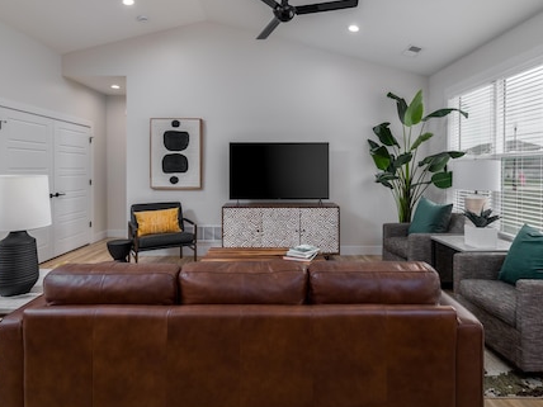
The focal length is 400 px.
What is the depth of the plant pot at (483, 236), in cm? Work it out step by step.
Edges: (463, 235), (497, 235)
True size ≈ 29.2 cm
Size in the image = 497 - 463 = 34 px
Depth = focal length × true size / size in the image = 400 × 29.2 / 34 = 343.5 cm
